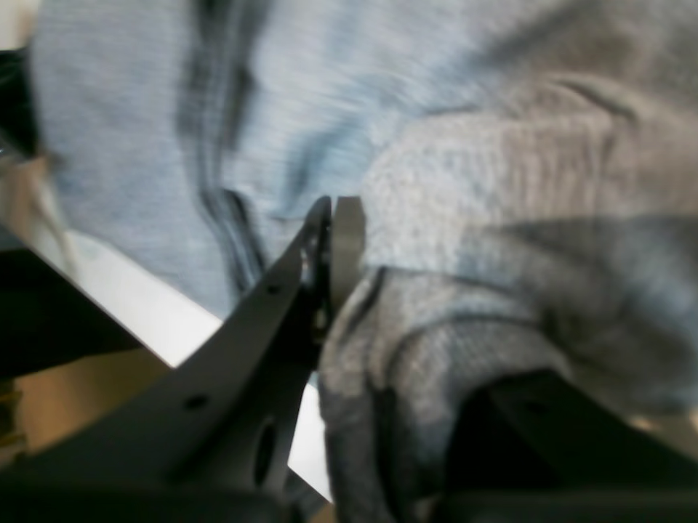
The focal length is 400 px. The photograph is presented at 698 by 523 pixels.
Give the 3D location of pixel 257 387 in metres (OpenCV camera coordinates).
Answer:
(-0.014, 0.020, 0.063)

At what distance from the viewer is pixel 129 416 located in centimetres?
5.5

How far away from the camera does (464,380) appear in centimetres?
6.5

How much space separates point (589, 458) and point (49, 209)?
0.459 m

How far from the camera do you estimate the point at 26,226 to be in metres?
0.424

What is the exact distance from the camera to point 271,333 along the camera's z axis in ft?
0.233

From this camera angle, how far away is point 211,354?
2.65 inches

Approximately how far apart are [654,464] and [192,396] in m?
0.061

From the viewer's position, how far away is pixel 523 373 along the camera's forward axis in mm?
64

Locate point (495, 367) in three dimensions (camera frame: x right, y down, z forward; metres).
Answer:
(0.024, 0.017, 0.064)

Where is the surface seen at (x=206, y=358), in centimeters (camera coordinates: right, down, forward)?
(-2.3, 1.6, 6.7)

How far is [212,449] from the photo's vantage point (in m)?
0.052

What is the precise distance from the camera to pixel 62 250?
1.248 feet

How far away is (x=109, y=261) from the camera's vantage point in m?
0.330
